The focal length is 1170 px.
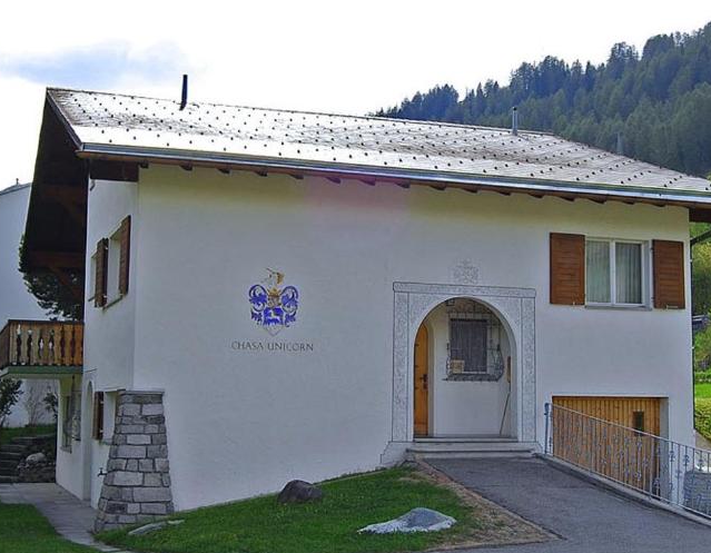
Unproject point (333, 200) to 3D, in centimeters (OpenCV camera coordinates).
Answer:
(-34, -116, 1814)

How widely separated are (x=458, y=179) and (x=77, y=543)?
7.59m

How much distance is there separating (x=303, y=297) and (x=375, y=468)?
283 cm

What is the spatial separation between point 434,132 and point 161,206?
7121 millimetres

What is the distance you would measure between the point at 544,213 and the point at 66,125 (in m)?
7.68

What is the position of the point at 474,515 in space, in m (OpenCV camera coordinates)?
(1.43, 2.88, 14.04)

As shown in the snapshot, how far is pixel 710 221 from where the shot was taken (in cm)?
2102

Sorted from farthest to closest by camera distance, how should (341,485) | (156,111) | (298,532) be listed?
(156,111) > (341,485) > (298,532)

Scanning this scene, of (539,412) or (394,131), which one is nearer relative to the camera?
(539,412)

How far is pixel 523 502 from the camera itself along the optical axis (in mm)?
15013

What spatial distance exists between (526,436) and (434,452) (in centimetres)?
169

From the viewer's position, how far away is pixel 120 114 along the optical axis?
774 inches

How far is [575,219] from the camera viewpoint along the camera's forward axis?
19.5m

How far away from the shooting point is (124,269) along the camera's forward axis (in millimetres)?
18027

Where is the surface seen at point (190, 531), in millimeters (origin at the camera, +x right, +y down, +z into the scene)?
(-2028, 3142, 14524)

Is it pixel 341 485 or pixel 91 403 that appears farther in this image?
pixel 91 403

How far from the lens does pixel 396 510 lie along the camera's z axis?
47.4 feet

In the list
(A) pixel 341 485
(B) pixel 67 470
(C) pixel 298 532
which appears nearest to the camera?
(C) pixel 298 532

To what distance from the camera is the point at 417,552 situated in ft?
41.0

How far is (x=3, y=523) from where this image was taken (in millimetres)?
17392

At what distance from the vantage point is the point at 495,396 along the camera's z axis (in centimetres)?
1945

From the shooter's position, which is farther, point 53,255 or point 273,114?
point 53,255

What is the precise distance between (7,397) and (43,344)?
306 inches
